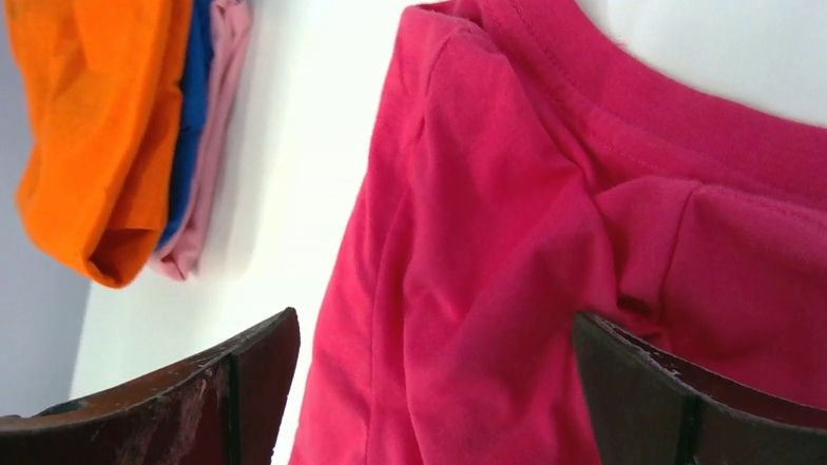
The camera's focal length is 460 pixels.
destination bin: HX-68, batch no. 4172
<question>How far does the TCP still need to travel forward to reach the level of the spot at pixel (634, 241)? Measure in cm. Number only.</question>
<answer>1.0</answer>
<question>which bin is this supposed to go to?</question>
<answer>it's supposed to go to bin HX-68.</answer>
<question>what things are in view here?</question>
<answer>there's a pinkish-red cloth, a stack of orange, blue and pink fabric, a white surface and two dark gripper fingers.</answer>
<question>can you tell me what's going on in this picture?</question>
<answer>a dark two-fingered gripper is held over a crumpled pinkish-red cloth on a white surface, with more folded fabric off to the upper left.</answer>
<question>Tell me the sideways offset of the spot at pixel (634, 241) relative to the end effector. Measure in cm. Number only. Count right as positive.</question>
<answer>5.9</answer>
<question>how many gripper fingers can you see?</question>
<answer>two</answer>
